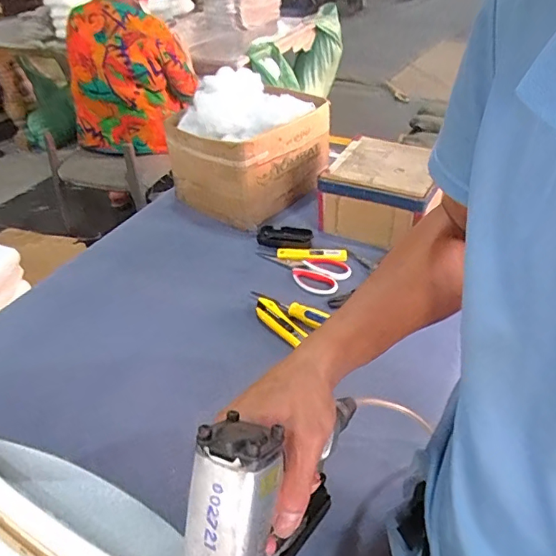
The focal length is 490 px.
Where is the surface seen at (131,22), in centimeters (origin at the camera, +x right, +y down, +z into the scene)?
(-53.1, -92.7, 177.4)

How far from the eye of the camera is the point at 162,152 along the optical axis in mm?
2118

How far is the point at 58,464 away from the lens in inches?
15.48

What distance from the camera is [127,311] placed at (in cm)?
88.1

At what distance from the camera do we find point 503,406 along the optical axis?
0.303 meters

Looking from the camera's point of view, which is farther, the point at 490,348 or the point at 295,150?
the point at 295,150

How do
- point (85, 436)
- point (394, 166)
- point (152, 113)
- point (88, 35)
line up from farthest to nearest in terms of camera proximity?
point (152, 113) > point (88, 35) > point (394, 166) > point (85, 436)

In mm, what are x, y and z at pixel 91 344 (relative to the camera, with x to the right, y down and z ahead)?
(-309, 110, 808)

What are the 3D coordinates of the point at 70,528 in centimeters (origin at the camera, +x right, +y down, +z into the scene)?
(-15.9, 19.2, 37.4)

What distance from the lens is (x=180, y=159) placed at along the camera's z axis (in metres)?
1.058

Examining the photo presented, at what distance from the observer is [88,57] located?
72.10 inches

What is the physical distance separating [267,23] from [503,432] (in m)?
2.744

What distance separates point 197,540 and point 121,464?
38.2 cm

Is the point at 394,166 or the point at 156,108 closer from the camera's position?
the point at 394,166

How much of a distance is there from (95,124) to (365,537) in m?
2.007

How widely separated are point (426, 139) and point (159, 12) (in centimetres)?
144.2

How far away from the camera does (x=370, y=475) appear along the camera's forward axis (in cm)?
60.7

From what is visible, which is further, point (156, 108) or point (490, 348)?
point (156, 108)

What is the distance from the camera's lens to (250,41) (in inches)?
97.72

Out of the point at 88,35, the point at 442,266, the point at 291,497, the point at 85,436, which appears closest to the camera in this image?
the point at 291,497

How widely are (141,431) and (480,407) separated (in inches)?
18.69

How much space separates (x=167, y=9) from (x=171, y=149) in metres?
1.857

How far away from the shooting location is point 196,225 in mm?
1081
